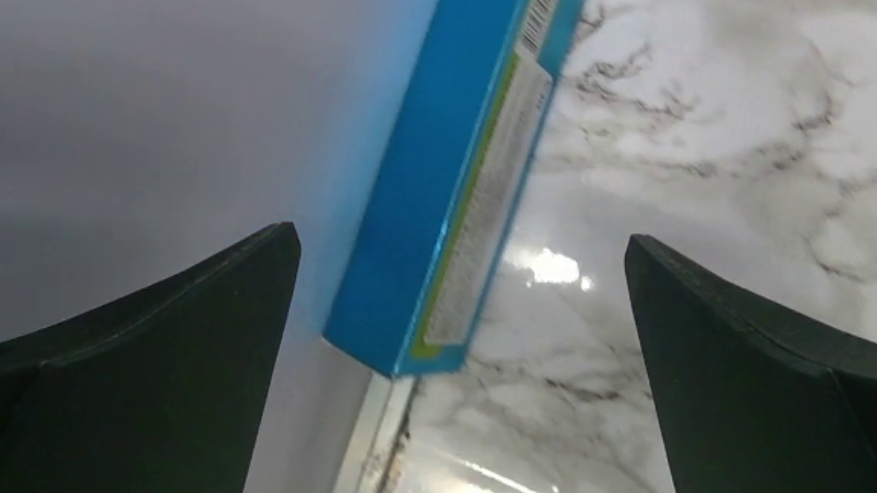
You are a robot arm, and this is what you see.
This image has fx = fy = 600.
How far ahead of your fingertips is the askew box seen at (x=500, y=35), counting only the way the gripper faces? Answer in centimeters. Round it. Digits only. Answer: 10
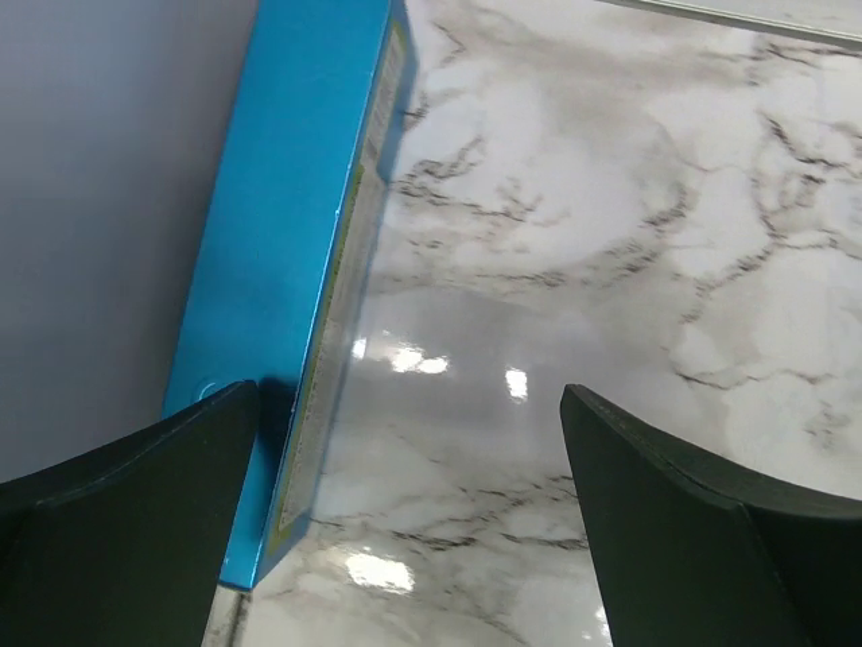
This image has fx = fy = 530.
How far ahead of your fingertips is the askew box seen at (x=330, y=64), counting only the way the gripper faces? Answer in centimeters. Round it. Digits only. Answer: 7
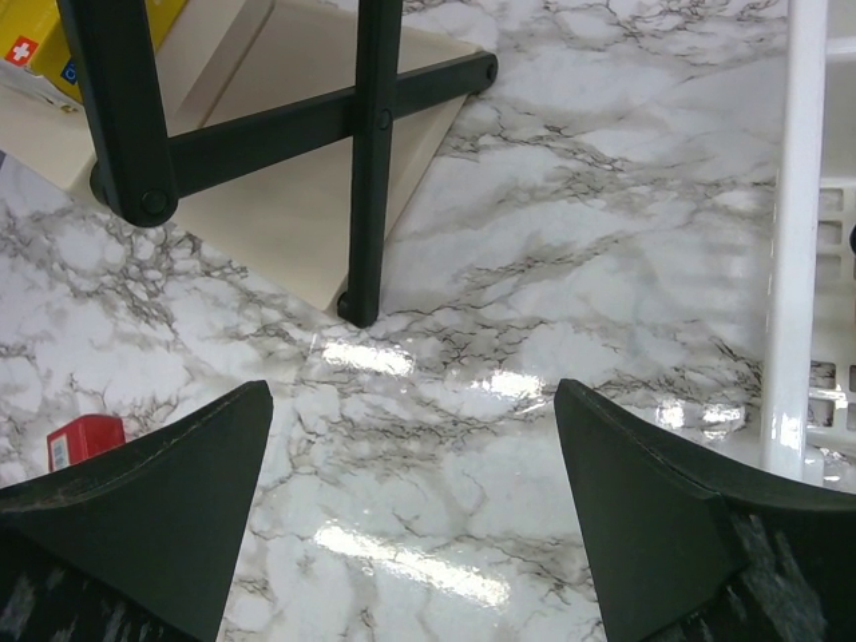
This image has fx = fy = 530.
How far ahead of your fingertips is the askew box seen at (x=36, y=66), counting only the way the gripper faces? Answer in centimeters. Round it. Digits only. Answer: 11
